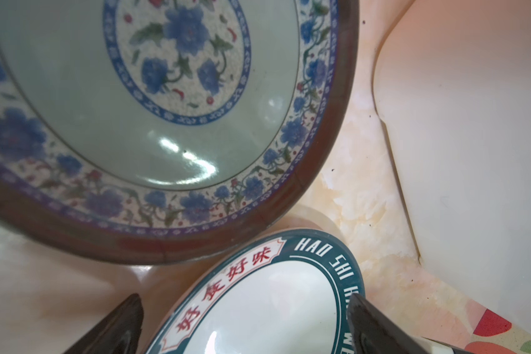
Input: Find the left/right offset of the leaf-painted plate at (x=146, y=121) relative to the tips of the gripper.
Output: left 3.6 centimetres
Input: How far does the hand need to go straight ahead to be even with the leaf-painted plate at (x=146, y=121)?
Output: 2.0 centimetres
